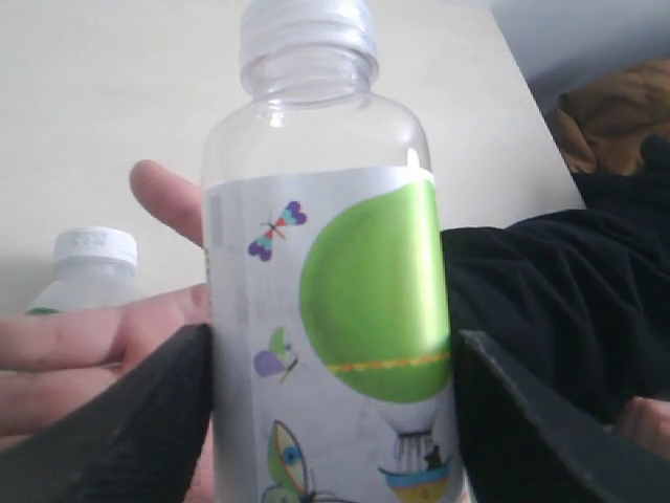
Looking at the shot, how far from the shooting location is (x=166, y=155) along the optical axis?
363 millimetres

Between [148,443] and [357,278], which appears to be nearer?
[148,443]

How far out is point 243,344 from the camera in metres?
0.112

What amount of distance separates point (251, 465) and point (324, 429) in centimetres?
1.8

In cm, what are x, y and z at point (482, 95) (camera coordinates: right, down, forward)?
(17.1, -15.2, 59.5)

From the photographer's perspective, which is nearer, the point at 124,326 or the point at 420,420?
the point at 420,420

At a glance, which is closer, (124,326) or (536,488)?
(536,488)

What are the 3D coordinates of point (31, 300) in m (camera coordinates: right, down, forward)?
(-0.166, 0.040, 0.287)

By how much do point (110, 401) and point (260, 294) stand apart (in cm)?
3.7

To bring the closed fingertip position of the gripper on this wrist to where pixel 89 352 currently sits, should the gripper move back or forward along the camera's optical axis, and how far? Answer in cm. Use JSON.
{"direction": "forward", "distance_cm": 6.0}

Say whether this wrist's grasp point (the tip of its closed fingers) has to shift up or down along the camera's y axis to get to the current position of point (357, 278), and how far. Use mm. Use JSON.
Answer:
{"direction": "up", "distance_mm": 21}

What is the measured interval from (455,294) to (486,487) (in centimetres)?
21.4

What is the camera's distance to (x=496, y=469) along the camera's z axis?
0.094 meters

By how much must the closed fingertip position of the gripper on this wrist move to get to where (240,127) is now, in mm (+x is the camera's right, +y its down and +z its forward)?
(-24, -56, 4)

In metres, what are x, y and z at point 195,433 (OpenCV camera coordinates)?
(-0.028, 0.042, 0.106)

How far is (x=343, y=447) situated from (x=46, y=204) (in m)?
0.275

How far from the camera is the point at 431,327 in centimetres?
11.4

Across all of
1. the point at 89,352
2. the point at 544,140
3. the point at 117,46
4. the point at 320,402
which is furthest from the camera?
the point at 544,140

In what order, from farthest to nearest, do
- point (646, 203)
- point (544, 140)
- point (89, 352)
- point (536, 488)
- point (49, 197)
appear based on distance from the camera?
1. point (544, 140)
2. point (646, 203)
3. point (49, 197)
4. point (89, 352)
5. point (536, 488)

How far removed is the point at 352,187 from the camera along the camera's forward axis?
111 millimetres

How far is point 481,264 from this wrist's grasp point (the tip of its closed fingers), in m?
0.237

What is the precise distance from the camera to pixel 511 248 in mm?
365

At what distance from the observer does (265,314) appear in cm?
11.1

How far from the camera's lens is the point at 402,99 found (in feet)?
1.711

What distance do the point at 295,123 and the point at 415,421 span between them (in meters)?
0.070

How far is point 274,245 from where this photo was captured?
0.365ft

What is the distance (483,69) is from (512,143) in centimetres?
10.1
